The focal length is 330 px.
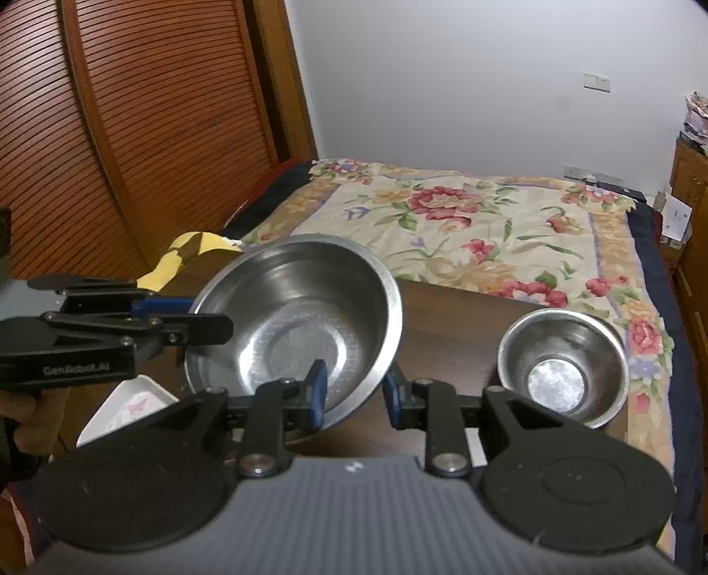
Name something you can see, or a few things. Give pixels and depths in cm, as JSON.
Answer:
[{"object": "smaller steel bowl", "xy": [562, 363], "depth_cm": 27.9}, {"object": "white plate", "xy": [128, 407], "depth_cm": 30.7}]

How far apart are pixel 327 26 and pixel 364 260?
2.34 metres

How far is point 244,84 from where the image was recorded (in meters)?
1.08

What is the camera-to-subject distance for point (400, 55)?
5.453 ft

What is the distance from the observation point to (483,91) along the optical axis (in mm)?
1603

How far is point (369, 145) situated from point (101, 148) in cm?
187.9

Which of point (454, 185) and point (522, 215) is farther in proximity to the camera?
point (454, 185)

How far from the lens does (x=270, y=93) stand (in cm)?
118.5

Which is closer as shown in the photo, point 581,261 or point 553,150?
point 581,261

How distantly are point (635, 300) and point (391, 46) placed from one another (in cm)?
193.6

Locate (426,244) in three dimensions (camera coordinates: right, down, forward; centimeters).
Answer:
(20.5, -13.7, 95.1)

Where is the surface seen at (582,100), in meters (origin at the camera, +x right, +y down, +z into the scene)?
(1.317, -1.109, 1.322)

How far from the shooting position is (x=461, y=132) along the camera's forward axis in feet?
6.09

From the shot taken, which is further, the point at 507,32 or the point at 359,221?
the point at 507,32

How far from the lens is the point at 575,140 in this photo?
1510mm

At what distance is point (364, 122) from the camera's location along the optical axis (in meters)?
2.10

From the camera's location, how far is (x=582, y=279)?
734mm

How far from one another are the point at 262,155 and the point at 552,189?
4.016 ft
